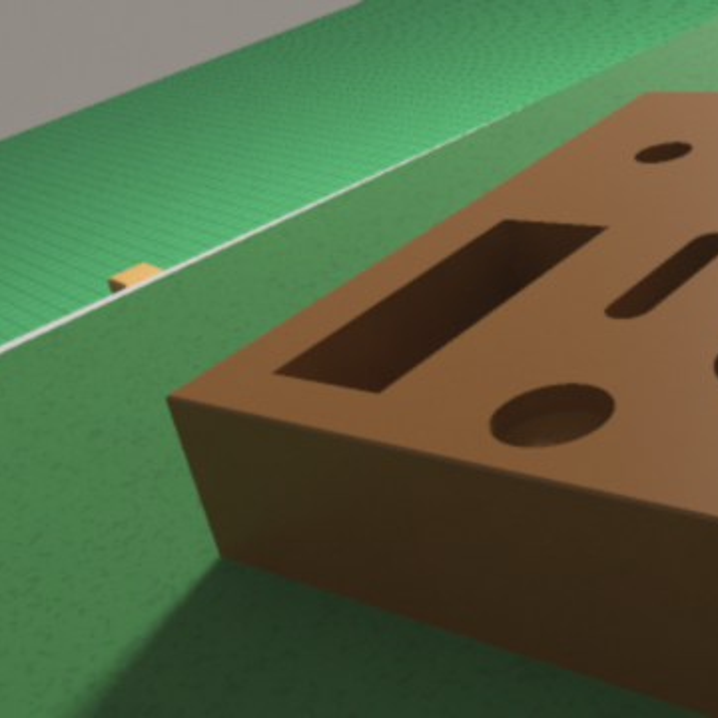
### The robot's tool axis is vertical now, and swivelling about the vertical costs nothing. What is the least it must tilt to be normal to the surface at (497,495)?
~90°

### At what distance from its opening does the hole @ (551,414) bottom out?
~0.2 inches

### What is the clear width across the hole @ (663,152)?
~0.5 inches

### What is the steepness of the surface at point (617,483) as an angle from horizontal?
~1°

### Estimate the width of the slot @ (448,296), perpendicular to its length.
~1.0 inches

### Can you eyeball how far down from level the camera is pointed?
~24°

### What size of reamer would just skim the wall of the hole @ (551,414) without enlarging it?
~0.7 inches

